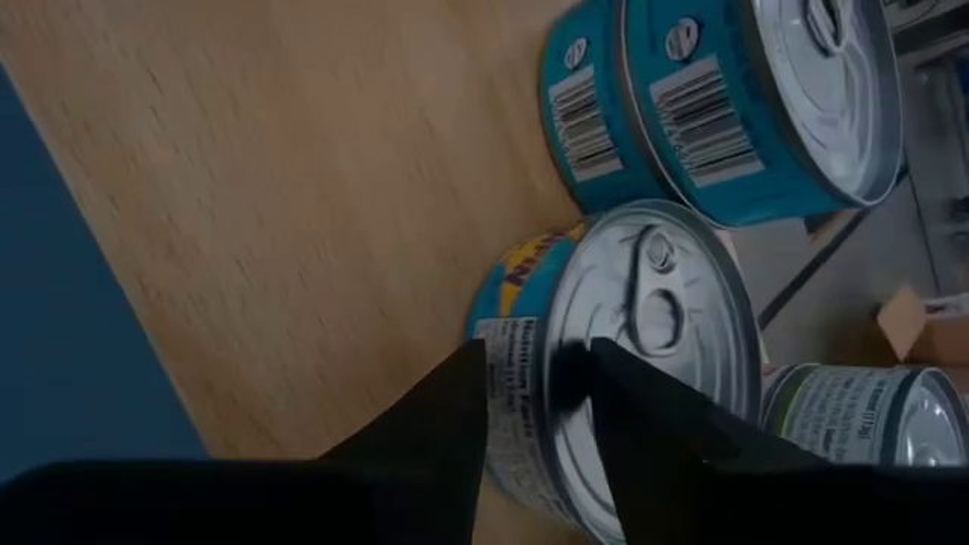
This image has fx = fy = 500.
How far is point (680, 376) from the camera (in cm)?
12.5
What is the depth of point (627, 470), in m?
0.08
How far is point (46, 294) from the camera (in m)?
0.08
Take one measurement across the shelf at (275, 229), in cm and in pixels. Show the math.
Physical size ≈ 10.7 cm
Edge pixels: (93, 229), (556, 229)
Apparent size = 556 - 93 = 463 px
